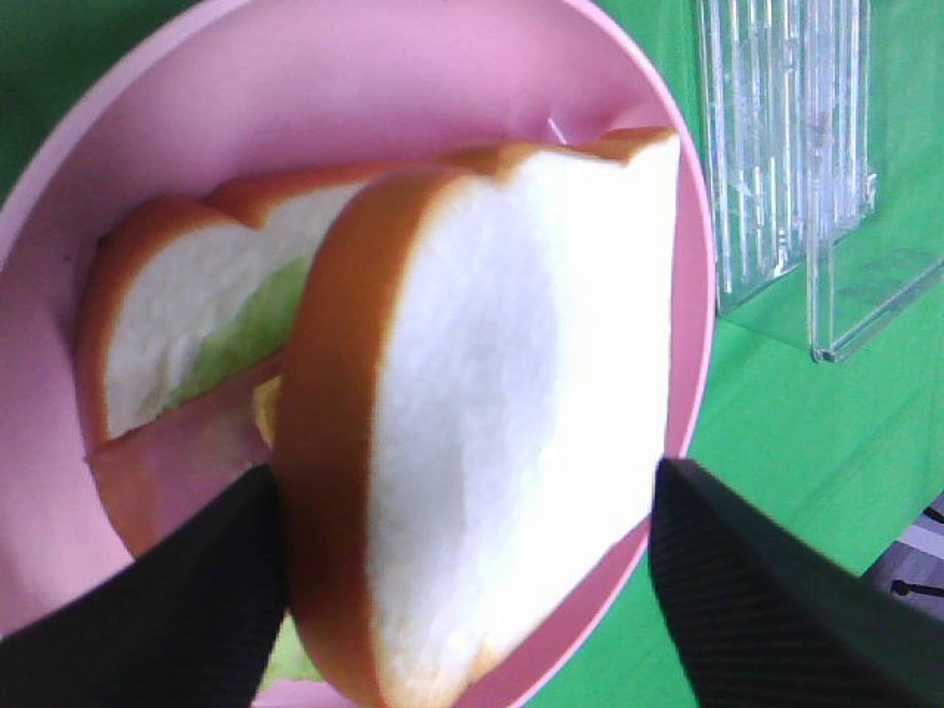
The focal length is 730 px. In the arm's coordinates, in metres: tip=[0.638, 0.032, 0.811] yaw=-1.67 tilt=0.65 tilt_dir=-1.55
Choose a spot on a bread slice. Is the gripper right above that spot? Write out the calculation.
Bread slice: pixel (469, 421)
Where the gripper would land: (468, 513)
Offset right in the picture ~ -0.001 m
Offset up in the picture ~ 0.017 m
Picture right, in the arm's axes = (cos(yaw), sin(yaw)) = (cos(-1.67), sin(-1.67)) = (-0.099, -0.995)
Picture up, in the arm's axes = (-sin(yaw), cos(yaw)) = (0.995, -0.099)
Move = offset right * picture right + offset up * picture up = -0.001 * (-0.099, -0.995) + 0.017 * (0.995, -0.099) = (0.017, -0.001) m
Goal = tip + move = (0.638, 0.032) + (0.017, -0.001) = (0.655, 0.031) m
Distance to move = sqrt(0.017**2 + (-0.001)**2) = 0.017 m
Lined up (within 0.02 m)? 0.017 < 0.02, so yes
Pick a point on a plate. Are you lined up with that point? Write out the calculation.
Plate: pixel (247, 87)
Where the gripper would land: (468, 513)
Offset right in the picture ~ -0.006 m
Offset up in the picture ~ 0.067 m
Picture right, in the arm's axes = (cos(yaw), sin(yaw)) = (cos(-1.67), sin(-1.67)) = (-0.099, -0.995)
Picture up, in the arm's axes = (-sin(yaw), cos(yaw)) = (0.995, -0.099)
Move = offset right * picture right + offset up * picture up = -0.006 * (-0.099, -0.995) + 0.067 * (0.995, -0.099) = (0.067, -0.001) m
Goal = tip + move = (0.638, 0.032) + (0.067, -0.001) = (0.705, 0.031) m
Distance to move = sqrt(0.067**2 + (-0.001)**2) = 0.067 m
Lined up (within 0.02 m)? 0.067 >= 0.02, so no
